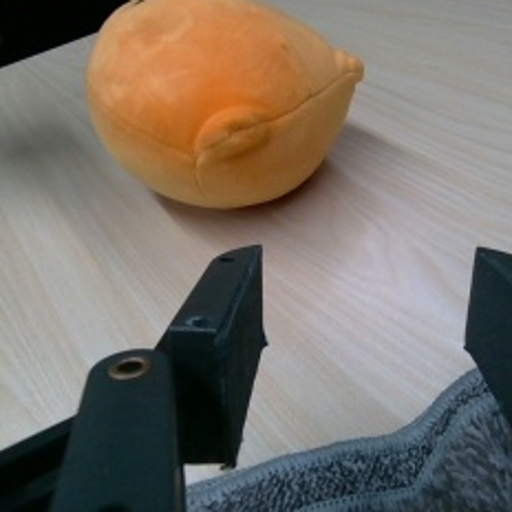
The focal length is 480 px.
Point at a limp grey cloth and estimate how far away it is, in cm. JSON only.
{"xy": [411, 473], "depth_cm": 13.3}
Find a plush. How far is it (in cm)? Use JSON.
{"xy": [221, 87], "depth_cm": 20.7}
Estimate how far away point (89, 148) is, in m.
0.356
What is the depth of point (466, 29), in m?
0.422
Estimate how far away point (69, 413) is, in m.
0.193
